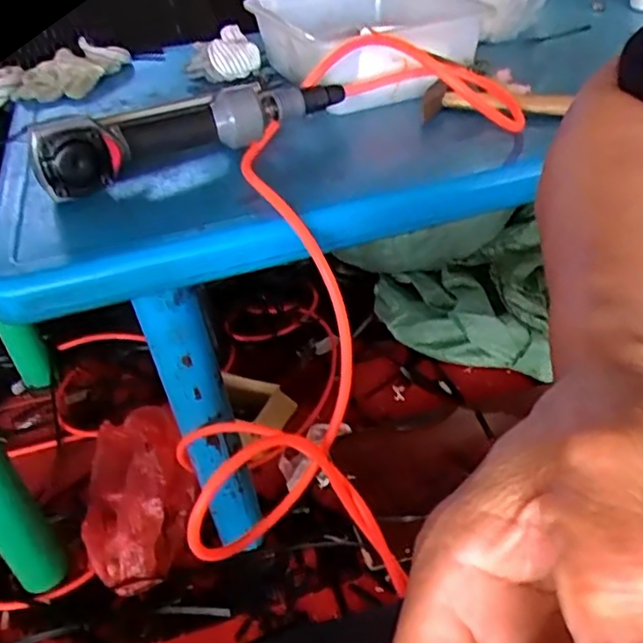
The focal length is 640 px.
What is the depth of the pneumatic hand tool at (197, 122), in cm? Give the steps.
Opposite edges: (33, 168), (343, 90)
Actual size across the view ~ 28.4 cm
Apparent size = sqrt((343 - 33)**2 + (168 - 90)**2) = 320 px
Depth = focal length * actual size / apparent size = 640 * 28.4 / 320 = 56.8 cm
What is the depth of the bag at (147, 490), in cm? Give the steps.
Opposite edges: (157, 405), (125, 596)
Actual size across the view ~ 26.4 cm
Apparent size = sqrt((157 - 125)**2 + (596 - 405)**2) = 194 px
Depth = focal length * actual size / apparent size = 640 * 26.4 / 194 = 87.1 cm
